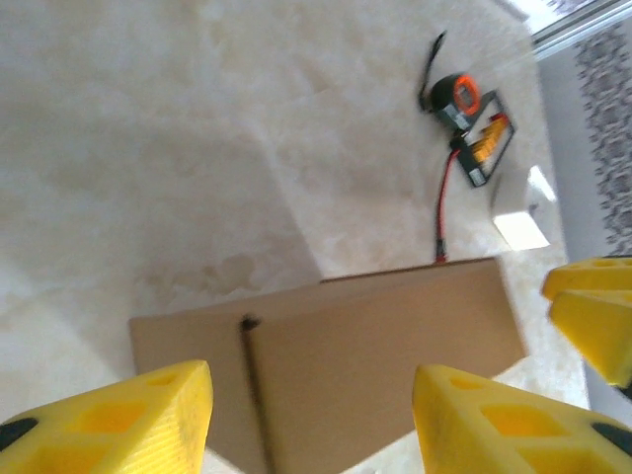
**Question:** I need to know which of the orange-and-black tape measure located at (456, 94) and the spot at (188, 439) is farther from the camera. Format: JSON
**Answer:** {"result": "orange-and-black tape measure located at (456, 94)"}

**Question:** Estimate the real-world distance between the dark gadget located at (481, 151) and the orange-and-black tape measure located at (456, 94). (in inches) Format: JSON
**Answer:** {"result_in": 3.2}

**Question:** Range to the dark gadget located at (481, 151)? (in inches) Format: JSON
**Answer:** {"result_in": 18.3}

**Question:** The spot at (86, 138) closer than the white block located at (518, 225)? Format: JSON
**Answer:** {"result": true}

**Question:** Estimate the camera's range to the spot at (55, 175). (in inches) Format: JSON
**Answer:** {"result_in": 8.7}

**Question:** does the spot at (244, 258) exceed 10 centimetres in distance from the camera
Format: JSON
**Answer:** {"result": true}

